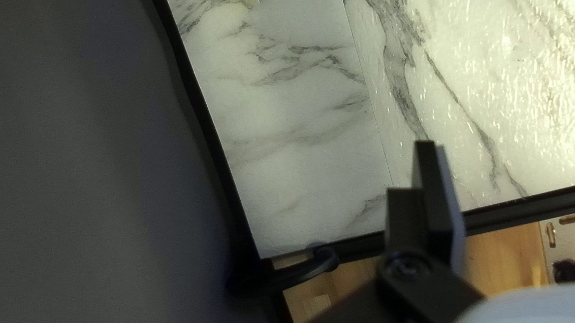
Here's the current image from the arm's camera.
direct distance the surface at (29, 147)–the surface at (150, 72)	16.5 centimeters
the surface at (215, 140) depth from viewpoint	56.5 centimeters
estimated depth of the surface at (396, 103)	52.6 centimeters
distance from camera to the surface at (94, 247)	39.9 centimeters
the surface at (151, 306) depth	44.8 centimeters
